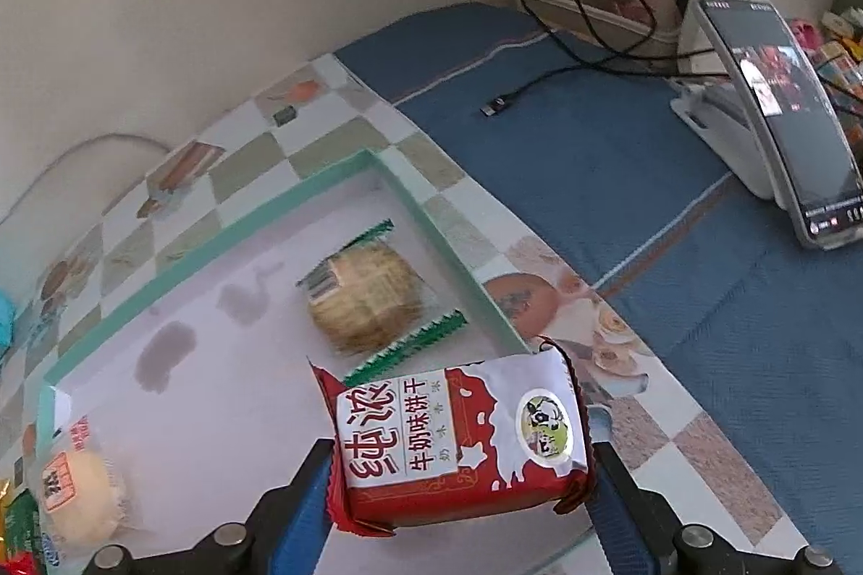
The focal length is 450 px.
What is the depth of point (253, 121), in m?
0.35
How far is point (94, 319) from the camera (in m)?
0.28
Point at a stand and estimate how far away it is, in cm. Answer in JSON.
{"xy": [725, 135], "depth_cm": 23.9}
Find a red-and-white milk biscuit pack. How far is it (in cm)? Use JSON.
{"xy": [462, 449], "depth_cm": 10.3}
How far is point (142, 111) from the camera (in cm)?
32.5
